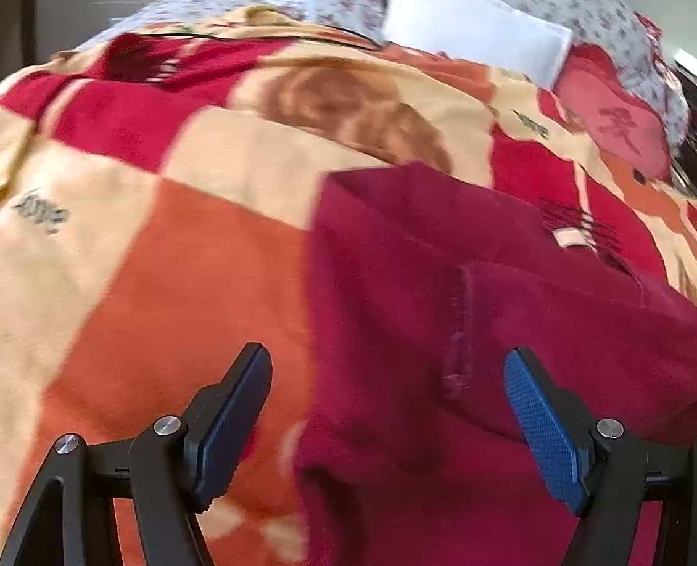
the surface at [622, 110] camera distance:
64 centimetres
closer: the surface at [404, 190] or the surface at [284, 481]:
the surface at [284, 481]
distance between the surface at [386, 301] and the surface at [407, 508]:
10 centimetres
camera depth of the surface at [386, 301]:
18 centimetres
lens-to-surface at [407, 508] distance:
15 centimetres
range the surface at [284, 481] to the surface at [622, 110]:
95 centimetres
